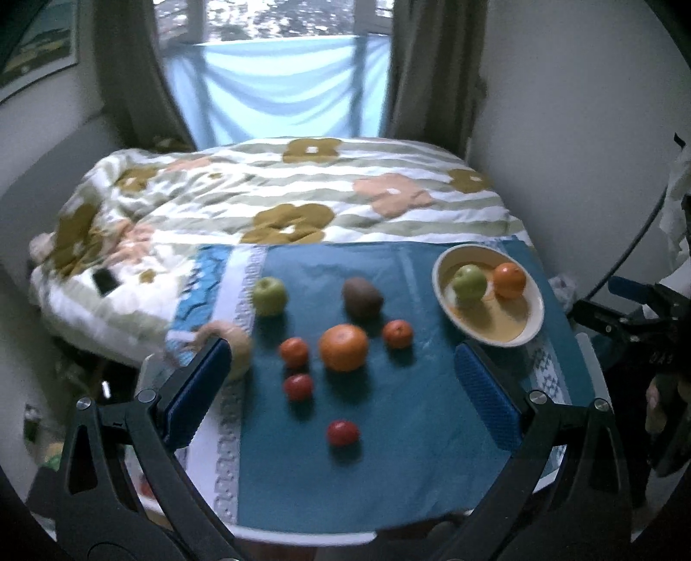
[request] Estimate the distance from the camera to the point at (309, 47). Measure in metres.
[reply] 1.097
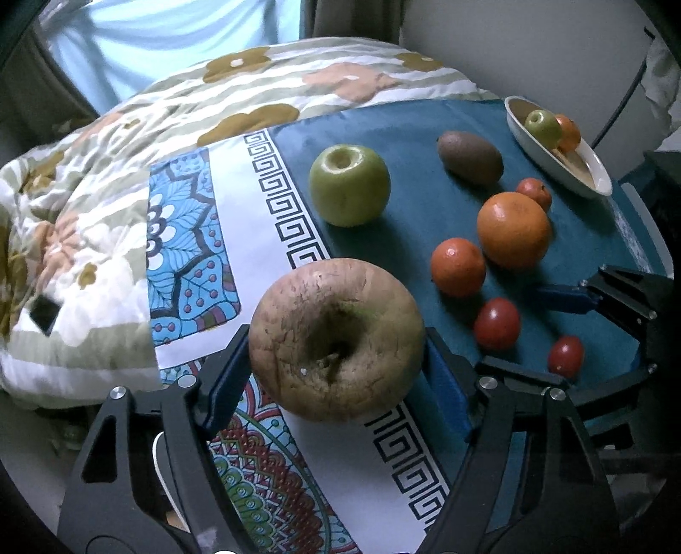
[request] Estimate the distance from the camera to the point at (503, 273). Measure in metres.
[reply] 0.165
